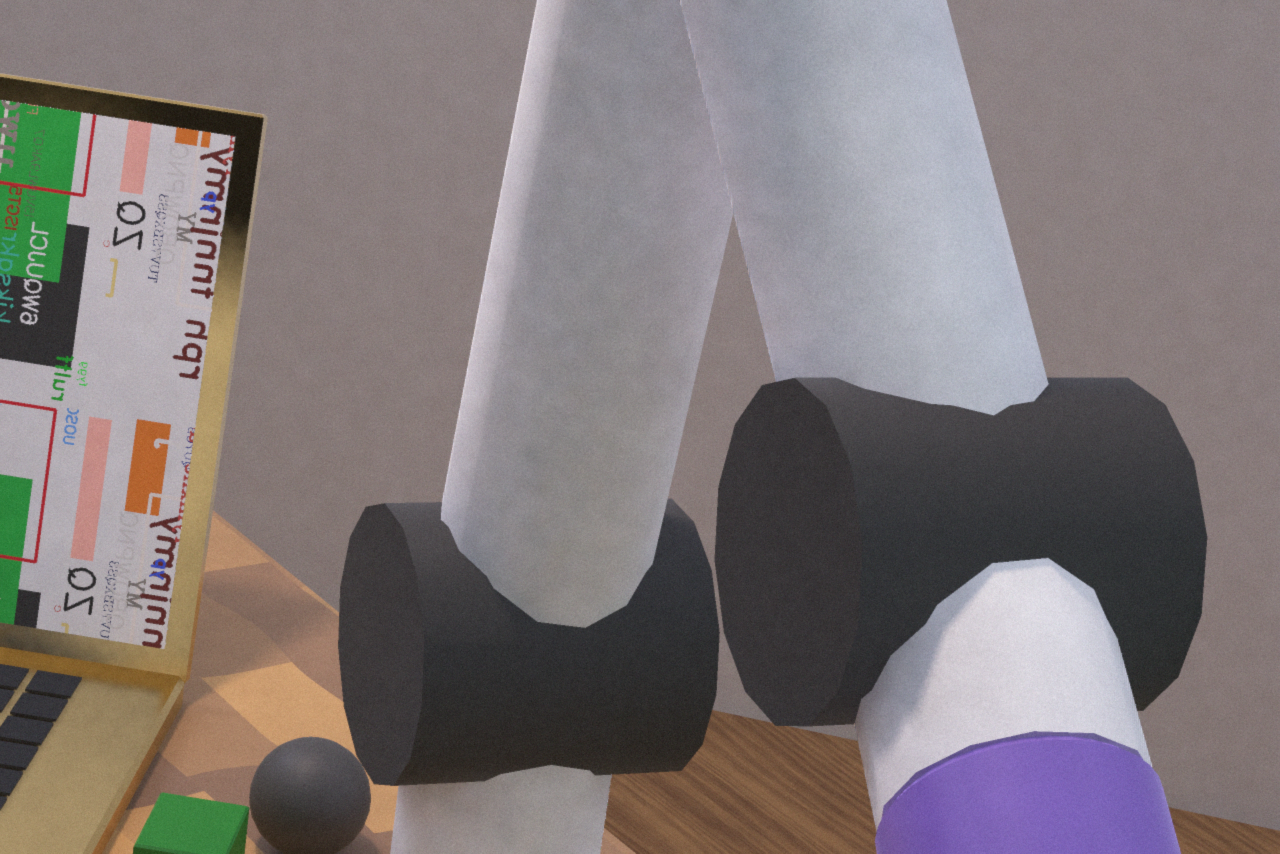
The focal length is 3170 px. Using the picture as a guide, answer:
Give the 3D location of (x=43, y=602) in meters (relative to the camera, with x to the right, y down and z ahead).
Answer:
(-0.213, 0.063, 1.129)

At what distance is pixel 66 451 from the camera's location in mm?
1123

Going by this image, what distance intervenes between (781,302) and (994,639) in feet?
0.316

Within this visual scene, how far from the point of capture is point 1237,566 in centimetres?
314.4

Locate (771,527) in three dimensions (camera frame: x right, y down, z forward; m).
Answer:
(0.030, 0.023, 0.715)

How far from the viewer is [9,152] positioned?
111.2 centimetres

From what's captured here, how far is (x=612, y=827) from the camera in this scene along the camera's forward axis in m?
3.035

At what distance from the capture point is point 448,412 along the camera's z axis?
3.264m

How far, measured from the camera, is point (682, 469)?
3231mm

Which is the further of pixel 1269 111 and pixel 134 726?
pixel 1269 111

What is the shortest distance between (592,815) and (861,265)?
0.244 meters

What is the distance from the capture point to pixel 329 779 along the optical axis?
1.023m

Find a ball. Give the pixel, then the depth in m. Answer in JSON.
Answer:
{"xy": [310, 797], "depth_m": 1.020}

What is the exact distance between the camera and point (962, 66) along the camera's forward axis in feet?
2.403

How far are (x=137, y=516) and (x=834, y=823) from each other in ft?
6.716

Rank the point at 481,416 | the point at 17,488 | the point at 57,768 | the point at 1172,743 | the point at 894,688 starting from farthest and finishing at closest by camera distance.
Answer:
the point at 1172,743
the point at 17,488
the point at 57,768
the point at 481,416
the point at 894,688

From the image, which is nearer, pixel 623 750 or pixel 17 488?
pixel 623 750

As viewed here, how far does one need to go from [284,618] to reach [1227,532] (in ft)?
6.723
